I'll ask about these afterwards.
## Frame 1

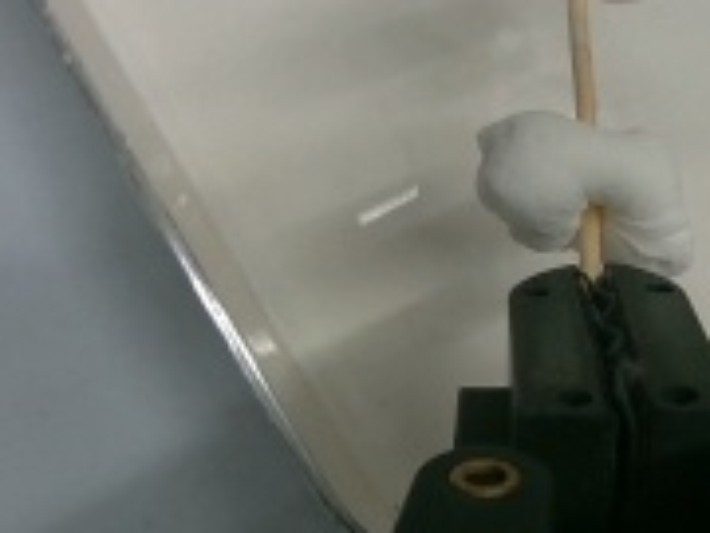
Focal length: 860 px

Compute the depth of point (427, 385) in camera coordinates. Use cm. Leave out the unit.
13.1
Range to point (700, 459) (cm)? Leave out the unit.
7.2
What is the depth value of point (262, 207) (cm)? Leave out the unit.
14.2
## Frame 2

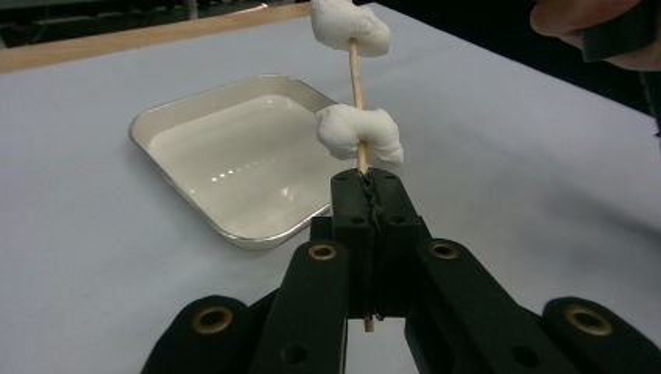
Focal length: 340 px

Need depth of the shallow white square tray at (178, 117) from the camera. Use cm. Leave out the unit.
26.3
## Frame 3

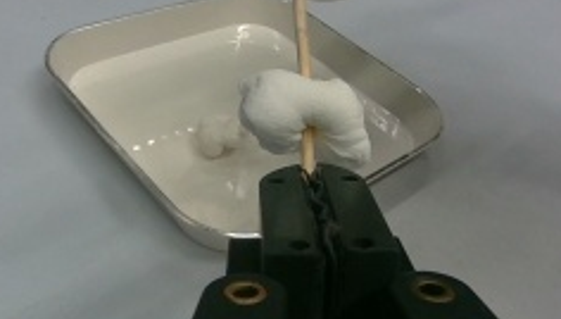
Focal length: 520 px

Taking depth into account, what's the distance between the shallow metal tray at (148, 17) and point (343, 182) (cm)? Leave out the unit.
20.6
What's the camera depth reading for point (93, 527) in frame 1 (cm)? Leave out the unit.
12.4
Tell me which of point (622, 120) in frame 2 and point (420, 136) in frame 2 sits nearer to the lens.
point (420, 136) in frame 2
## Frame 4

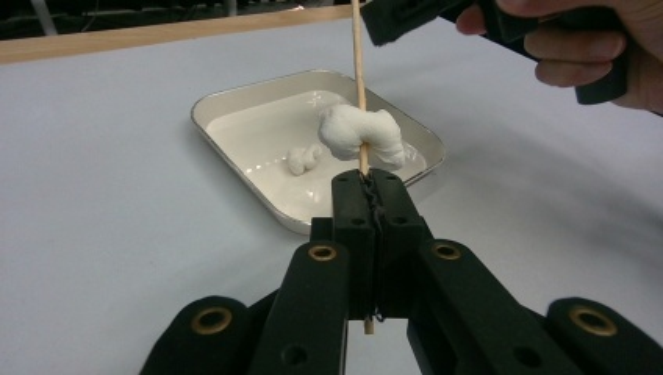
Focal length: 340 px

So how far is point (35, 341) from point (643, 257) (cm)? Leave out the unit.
35.6
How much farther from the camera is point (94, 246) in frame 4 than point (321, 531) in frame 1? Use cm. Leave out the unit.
5.4
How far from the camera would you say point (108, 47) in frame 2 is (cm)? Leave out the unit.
38.7
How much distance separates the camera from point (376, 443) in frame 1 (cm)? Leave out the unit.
12.7
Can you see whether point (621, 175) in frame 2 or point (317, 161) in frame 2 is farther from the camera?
point (621, 175) in frame 2
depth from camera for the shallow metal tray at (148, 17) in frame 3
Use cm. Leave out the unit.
27.6
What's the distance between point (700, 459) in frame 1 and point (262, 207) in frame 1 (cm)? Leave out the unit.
8.8
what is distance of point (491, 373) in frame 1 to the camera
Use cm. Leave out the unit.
13.2
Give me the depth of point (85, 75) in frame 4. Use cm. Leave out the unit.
28.8
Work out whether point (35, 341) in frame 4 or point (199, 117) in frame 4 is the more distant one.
point (199, 117) in frame 4
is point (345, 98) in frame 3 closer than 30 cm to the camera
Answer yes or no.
yes
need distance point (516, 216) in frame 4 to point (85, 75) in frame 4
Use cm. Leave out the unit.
36.7
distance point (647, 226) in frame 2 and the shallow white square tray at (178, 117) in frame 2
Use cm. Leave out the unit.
37.4
